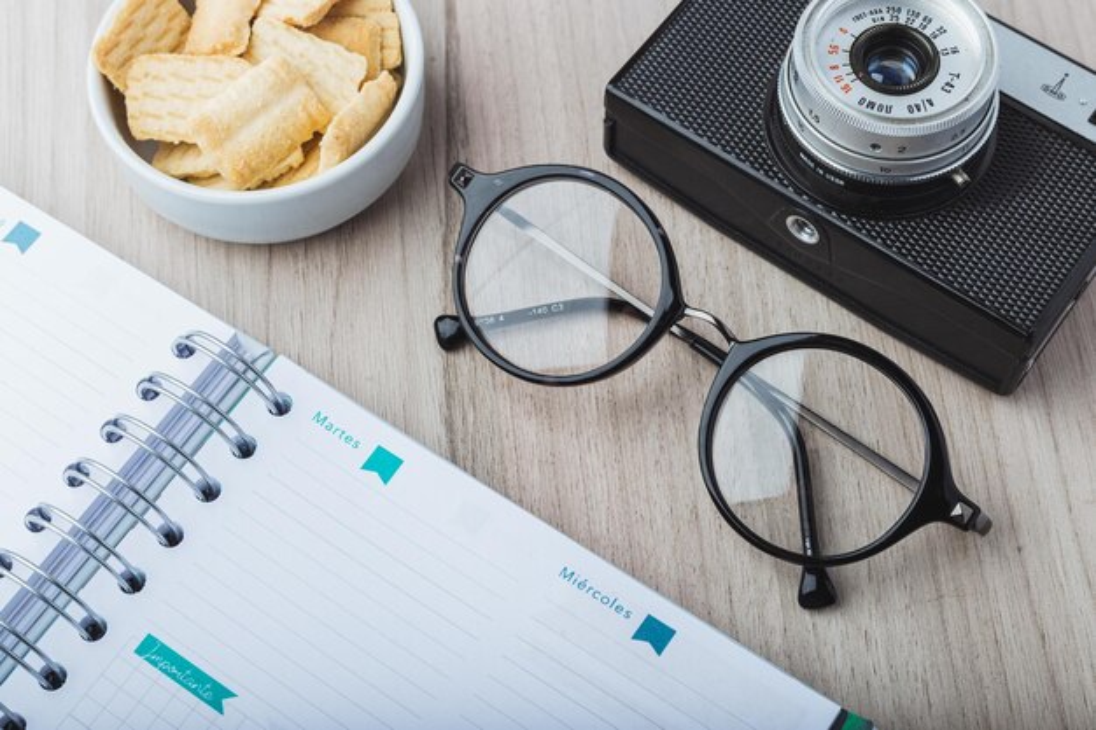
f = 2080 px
### how far away is the eyeglass lens at (829, 461) from the camera in this shot
Report lengths in cm.
47.3 cm

### What distance separates the camera lens at (895, 60) from the camera, in cm?
46.3 cm

### Please give distance of the silver focus ring at (893, 167) from the cracker snack at (259, 123). Report lengths in cm.
14.1 cm

### How far is it from the eyeglass lens at (829, 461) over to pixel (135, 247), in cm?
17.2 cm

### distance from camera to the round eyeglasses, in cm?
47.5 cm

### How far does the cracker snack at (259, 123) lie from the point of view of this shot, in cm?
47.0 cm

### What is the distance between the camera and pixel (216, 505), in cm?
46.2 cm

